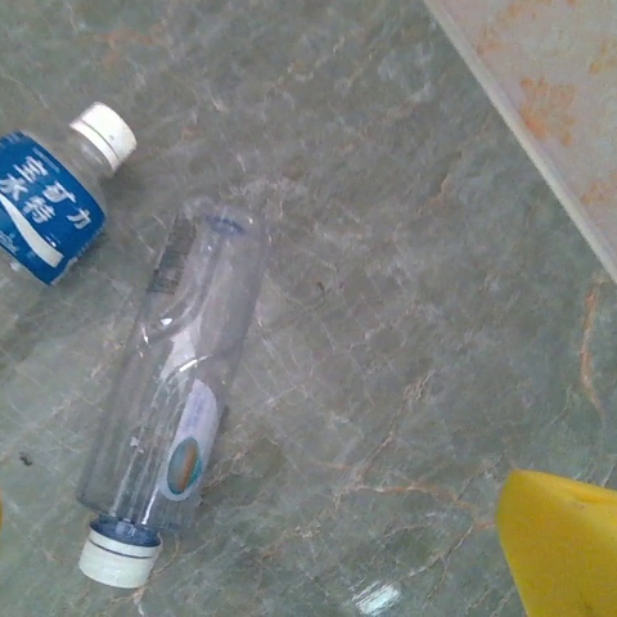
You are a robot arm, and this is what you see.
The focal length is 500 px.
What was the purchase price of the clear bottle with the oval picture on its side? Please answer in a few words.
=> The photograph cannot show its price.
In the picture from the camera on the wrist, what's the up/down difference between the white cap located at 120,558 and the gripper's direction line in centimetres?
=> down by 12.1 cm
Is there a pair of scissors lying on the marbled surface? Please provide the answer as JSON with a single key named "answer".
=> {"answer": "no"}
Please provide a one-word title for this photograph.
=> Bottles
